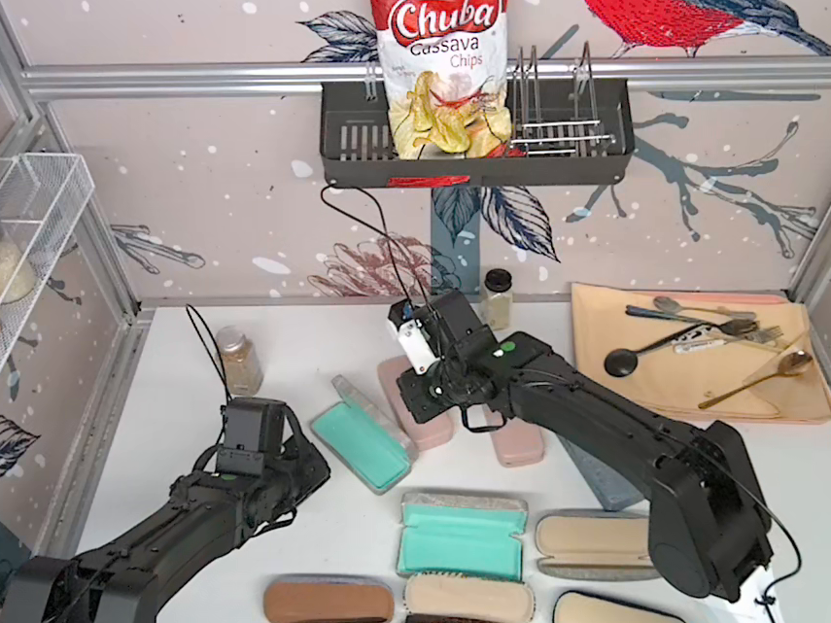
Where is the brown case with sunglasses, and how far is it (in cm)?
(314, 614), 87.3 cm
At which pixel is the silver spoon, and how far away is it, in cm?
(662, 303), 120.7 cm
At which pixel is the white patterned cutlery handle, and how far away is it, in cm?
(700, 338), 115.7 cm
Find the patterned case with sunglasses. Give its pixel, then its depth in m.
(468, 614), 0.865 m
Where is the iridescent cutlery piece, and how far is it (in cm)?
(661, 315), 120.5 cm
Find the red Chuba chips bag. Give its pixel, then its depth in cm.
(442, 20), 83.2 cm
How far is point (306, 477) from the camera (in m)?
0.846
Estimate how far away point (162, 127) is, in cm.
104.5
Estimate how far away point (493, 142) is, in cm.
90.9
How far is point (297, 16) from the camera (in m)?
0.918
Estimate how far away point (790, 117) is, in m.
1.048
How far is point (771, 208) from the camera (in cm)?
118.1
